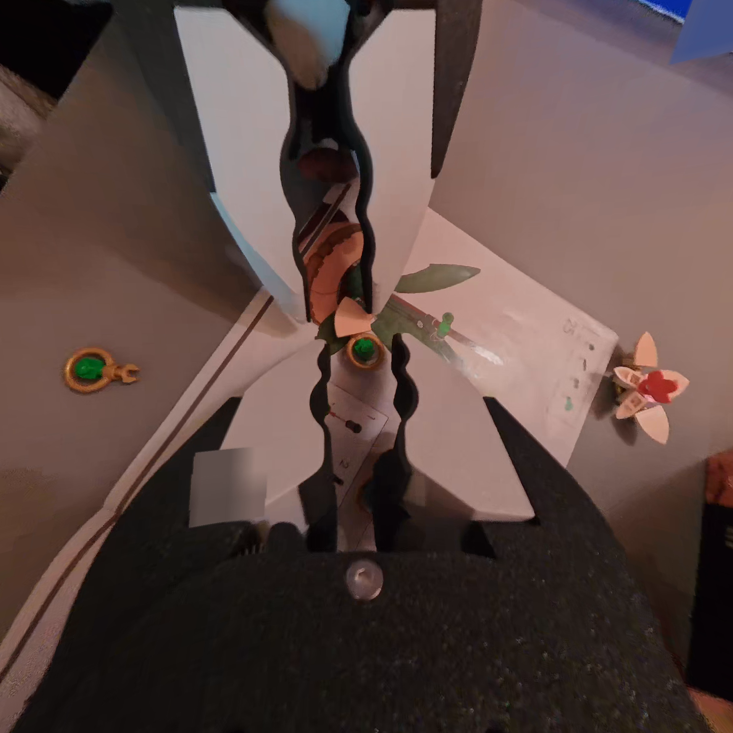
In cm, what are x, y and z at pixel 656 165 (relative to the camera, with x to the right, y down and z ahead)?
(18.6, -12.9, 19.7)

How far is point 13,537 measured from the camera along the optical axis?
118mm

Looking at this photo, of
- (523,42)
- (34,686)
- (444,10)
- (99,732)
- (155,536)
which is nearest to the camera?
(99,732)

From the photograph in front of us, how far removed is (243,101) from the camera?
87 mm

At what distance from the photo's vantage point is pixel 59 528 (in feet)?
0.40

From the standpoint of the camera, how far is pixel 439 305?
16.0cm

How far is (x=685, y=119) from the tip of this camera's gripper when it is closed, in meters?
0.28

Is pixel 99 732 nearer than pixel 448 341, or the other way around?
pixel 99 732

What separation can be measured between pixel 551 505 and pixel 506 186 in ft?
0.59

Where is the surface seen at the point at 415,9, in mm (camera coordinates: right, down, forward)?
(14, -98, 85)

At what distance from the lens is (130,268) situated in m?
0.14

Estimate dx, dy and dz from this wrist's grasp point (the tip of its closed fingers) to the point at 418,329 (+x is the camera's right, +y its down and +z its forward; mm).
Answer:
(28, -8, 13)

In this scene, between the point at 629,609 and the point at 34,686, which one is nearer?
the point at 629,609

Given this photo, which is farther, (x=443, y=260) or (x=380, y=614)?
(x=443, y=260)

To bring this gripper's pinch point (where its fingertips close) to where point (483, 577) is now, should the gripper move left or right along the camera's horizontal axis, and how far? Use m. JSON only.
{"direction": "right", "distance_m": 0.020}

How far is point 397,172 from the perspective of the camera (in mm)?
103

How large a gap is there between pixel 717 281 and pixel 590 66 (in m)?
0.16

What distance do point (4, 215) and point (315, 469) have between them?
18.3 cm

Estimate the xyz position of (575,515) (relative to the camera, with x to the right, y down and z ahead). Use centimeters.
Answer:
(4.2, 3.0, 6.2)

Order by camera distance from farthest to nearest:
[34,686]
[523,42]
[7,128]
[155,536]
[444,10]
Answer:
[523,42] > [7,128] > [34,686] > [444,10] > [155,536]

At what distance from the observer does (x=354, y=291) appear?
154 mm

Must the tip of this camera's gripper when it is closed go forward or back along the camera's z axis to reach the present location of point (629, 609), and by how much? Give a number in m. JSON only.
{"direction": "back", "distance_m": 0.094}

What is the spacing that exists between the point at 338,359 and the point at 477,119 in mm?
166

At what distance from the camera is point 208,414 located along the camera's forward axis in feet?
0.44

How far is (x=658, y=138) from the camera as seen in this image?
20.1cm

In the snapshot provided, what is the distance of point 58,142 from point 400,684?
0.23 m
